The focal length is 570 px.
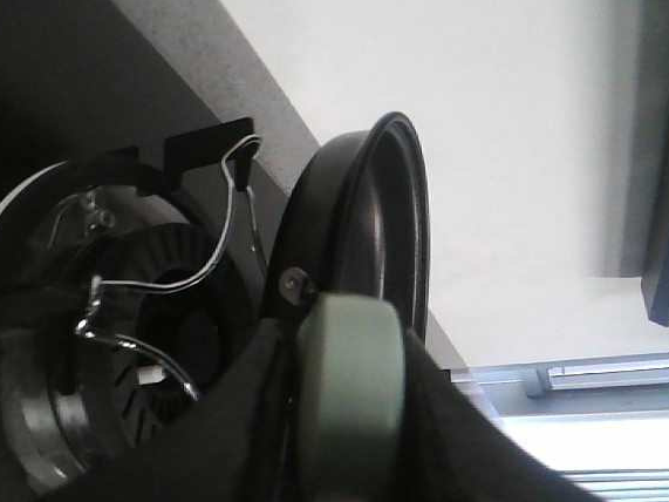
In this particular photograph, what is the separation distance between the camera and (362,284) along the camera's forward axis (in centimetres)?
27.4

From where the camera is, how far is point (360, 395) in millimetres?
93

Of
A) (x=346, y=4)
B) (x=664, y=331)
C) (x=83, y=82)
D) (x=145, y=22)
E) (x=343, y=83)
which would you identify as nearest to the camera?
(x=83, y=82)

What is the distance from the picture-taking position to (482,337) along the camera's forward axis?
1031 millimetres

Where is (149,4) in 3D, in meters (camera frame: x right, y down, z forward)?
(-0.107, -0.143, 0.333)

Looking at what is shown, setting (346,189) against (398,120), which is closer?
(346,189)

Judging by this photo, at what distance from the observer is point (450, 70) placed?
1.493ft

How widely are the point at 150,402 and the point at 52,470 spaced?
0.126 feet

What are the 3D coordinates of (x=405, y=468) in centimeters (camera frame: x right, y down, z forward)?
(1.1, 3.4, 9.0)

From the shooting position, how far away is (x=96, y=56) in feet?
0.928

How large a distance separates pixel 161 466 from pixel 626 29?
1.499 feet

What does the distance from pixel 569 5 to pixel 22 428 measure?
1.331 feet

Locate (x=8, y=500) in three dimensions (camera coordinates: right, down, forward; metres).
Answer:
(-0.103, 0.078, 0.186)

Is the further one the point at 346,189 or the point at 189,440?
the point at 346,189

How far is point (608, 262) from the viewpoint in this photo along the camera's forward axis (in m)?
0.749

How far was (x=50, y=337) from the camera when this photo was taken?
206mm

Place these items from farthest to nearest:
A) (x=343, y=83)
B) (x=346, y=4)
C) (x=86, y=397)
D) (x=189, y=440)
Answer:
(x=343, y=83) > (x=346, y=4) > (x=86, y=397) > (x=189, y=440)

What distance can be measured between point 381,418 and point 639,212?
25.40 inches

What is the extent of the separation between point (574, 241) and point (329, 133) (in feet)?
1.179

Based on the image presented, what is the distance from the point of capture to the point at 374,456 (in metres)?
0.092

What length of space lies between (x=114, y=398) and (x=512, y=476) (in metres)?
0.170

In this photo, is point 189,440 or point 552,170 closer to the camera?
point 189,440

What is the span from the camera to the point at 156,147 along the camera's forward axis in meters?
0.316
